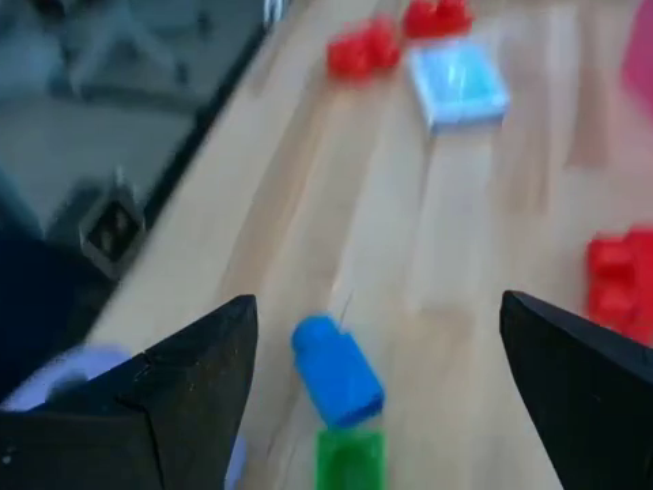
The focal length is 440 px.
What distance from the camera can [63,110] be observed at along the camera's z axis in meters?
1.712

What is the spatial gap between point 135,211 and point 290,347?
141mm

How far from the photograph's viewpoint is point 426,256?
29.2 centimetres

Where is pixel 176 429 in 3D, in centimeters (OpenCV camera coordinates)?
(-2.2, 2.7, 6.7)

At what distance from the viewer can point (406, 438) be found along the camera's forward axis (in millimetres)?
230

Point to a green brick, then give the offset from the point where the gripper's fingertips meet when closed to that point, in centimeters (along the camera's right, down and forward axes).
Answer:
(350, 456), offset (-0.5, 7.7, 9.1)

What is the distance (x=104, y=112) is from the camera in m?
1.679

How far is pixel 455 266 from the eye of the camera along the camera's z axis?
286 millimetres

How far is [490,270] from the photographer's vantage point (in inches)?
11.07

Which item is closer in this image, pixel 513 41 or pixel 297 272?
pixel 297 272

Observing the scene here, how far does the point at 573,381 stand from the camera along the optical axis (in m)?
0.077

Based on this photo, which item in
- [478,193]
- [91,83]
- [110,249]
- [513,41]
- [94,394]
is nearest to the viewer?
[94,394]

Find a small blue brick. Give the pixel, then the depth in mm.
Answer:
[338, 370], 222 mm

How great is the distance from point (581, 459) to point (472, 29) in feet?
1.499

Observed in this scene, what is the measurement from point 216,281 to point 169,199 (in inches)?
3.48

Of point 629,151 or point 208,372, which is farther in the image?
point 629,151

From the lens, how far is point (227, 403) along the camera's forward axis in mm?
86

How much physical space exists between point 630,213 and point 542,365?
272mm

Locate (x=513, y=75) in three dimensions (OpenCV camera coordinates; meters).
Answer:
(0.169, -0.153, 0.391)
